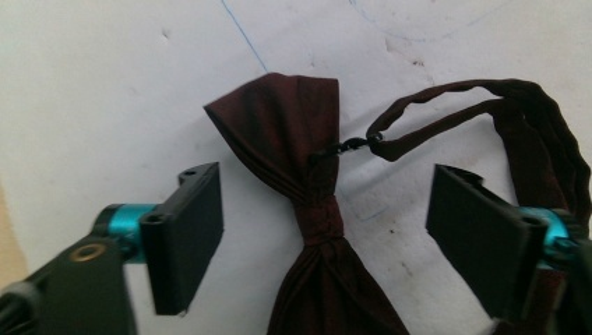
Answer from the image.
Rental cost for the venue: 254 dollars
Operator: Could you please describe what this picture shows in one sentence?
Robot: A dark red bow tie with a fabric strap lies on a marked white surface, between the two black jaws of a gripper.
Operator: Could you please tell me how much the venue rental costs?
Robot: The venue rental costs 254 dollars.
Operator: What's the length of the vector from the spot at (34, 21) to the small black hook at (346, 145)? Report lengths in inches.
Robot: 7
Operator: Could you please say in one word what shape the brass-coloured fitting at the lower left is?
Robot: Round
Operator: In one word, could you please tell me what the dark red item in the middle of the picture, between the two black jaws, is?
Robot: Bowtie
Operator: What's the range from the camera to the small black hook at (346, 145)? Report lengths in inches.
Robot: 5
Operator: how far away is the spot at (358, 41) from the camera in this shot
Report lengths in inches.
Robot: 6
